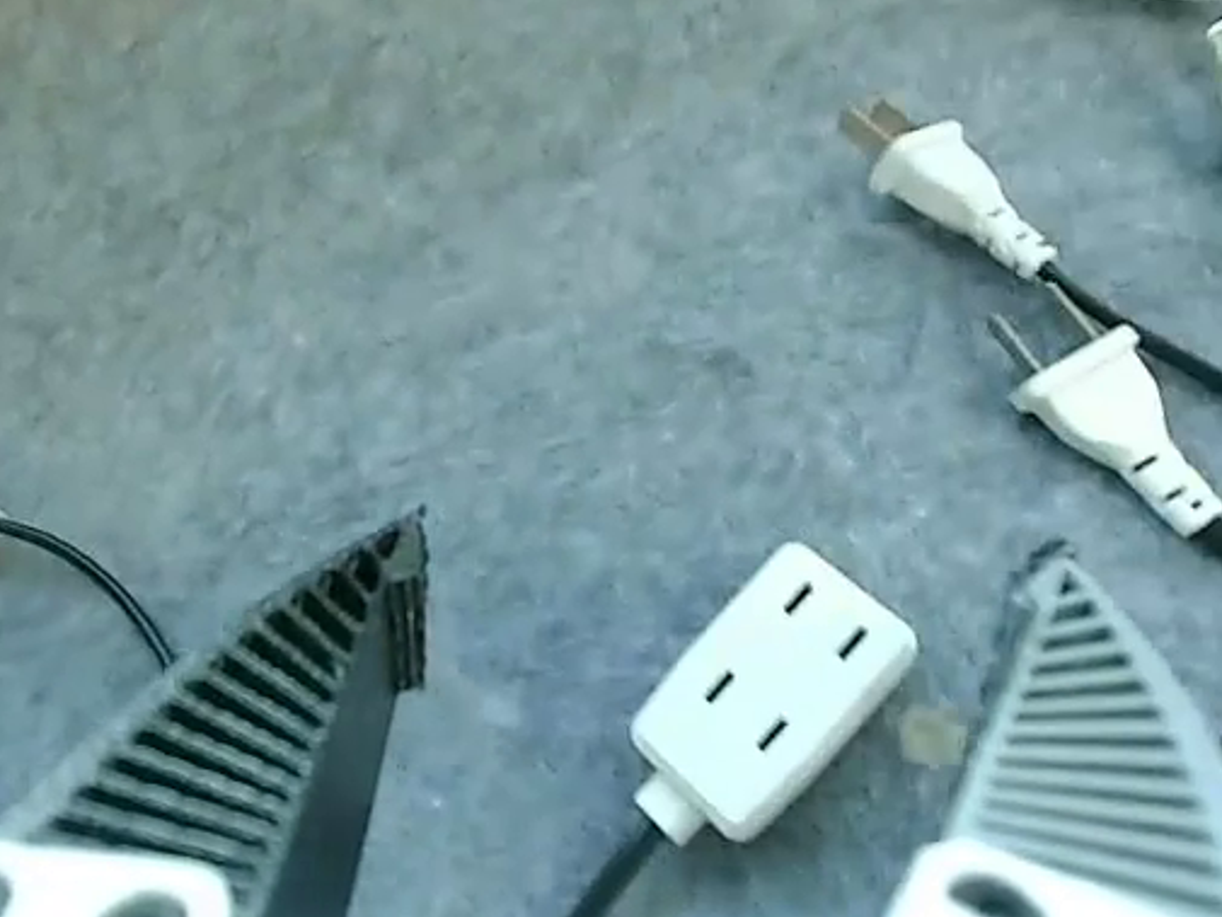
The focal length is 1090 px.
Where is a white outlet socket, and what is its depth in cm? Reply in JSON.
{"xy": [765, 695], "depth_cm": 19.6}
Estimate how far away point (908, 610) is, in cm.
21.3
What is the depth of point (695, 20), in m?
0.291
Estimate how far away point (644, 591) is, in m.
0.230
